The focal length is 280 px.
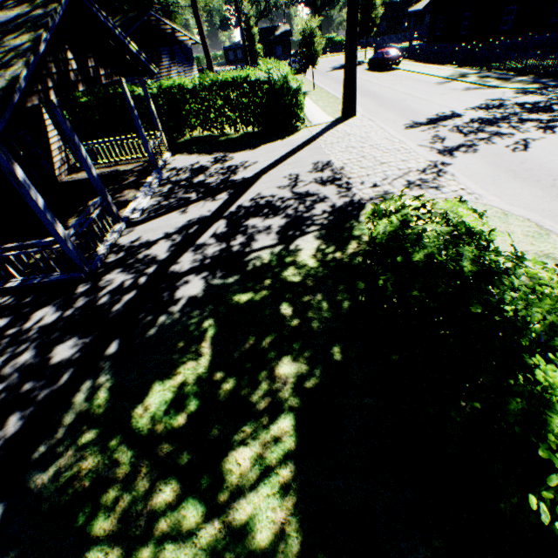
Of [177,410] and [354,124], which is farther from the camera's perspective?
[354,124]

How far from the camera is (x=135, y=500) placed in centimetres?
349

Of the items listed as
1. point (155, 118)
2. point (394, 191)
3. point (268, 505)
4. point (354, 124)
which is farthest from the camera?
point (354, 124)

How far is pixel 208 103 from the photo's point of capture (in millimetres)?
15234

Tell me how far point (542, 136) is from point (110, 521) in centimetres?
1663

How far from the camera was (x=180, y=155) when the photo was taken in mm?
14680

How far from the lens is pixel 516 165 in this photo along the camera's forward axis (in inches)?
361

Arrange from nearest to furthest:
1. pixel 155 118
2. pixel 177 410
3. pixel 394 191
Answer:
pixel 177 410, pixel 394 191, pixel 155 118

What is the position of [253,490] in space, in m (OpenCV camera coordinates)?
(-0.32, 2.60, 3.43)

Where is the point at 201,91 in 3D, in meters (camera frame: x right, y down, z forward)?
(-4.12, -10.04, 14.91)

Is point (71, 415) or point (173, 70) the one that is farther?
point (173, 70)

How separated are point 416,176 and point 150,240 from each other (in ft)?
28.9

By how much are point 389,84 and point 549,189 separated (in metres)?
20.7

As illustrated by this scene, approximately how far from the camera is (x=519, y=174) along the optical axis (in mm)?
8664

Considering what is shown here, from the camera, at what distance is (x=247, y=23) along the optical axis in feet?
163

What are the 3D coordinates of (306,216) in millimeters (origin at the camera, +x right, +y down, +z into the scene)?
(818, -1857, 8312)

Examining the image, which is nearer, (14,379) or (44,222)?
(14,379)

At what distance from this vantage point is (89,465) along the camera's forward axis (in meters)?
3.86

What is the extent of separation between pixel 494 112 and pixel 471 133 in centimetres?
363

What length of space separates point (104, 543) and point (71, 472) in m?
1.09

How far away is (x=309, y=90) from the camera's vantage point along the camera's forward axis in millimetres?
25062

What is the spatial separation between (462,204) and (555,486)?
3.06 meters

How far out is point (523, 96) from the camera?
50.6 ft
